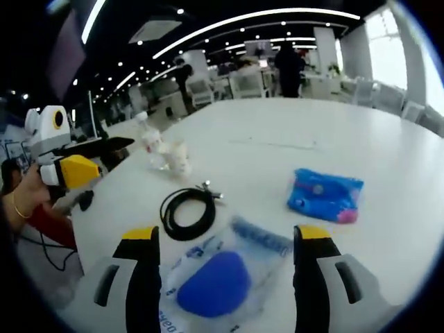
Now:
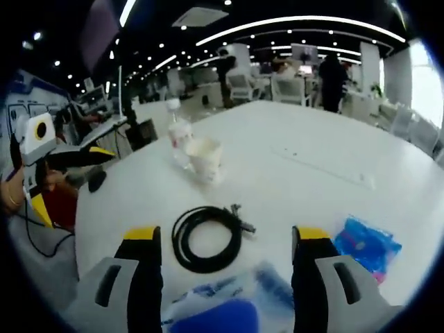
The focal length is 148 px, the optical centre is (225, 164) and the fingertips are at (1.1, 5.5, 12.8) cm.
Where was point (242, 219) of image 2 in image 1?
[212, 191]
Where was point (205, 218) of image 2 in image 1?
[183, 199]
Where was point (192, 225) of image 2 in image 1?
[175, 206]
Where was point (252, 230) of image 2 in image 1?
[220, 196]
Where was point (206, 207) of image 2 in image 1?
[182, 190]
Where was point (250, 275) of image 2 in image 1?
[227, 228]
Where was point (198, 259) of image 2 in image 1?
[184, 229]
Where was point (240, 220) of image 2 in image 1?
[210, 192]
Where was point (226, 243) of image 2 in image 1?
[203, 211]
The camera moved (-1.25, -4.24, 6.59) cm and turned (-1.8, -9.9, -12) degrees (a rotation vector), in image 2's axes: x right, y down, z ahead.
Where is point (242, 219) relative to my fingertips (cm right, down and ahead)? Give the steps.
Same point in image 1: (212, 191)
Lens distortion: too large to triangulate
Depth ≈ 22.8 cm
Right of the camera ≈ 2.8 cm
Down from the camera ≈ 9.1 cm
Offset = (right, down, depth) - fingertips = (2.8, 9.1, 22.8) - (1.1, 5.5, 12.8) = (1.7, 3.6, 10.0) cm
Between the fingers? no
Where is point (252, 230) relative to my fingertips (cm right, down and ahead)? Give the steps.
Same point in image 1: (220, 196)
Lens distortion: too large to triangulate
Depth ≈ 19.0 cm
Right of the camera ≈ 3.8 cm
Down from the camera ≈ 9.4 cm
Offset = (right, down, depth) - fingertips = (3.8, 9.4, 19.0) - (1.1, 5.5, 12.8) = (2.7, 3.9, 6.2) cm
Between the fingers? no
